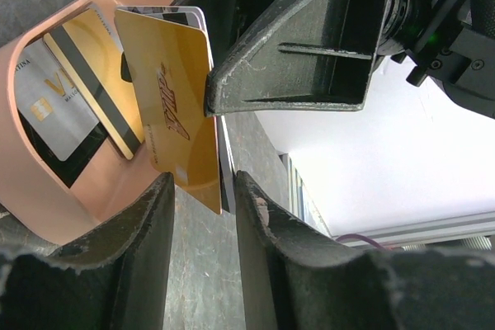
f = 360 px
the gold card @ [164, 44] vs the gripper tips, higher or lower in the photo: Higher.
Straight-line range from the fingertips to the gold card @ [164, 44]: 5.6 cm.
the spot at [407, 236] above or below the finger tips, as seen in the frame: Below.
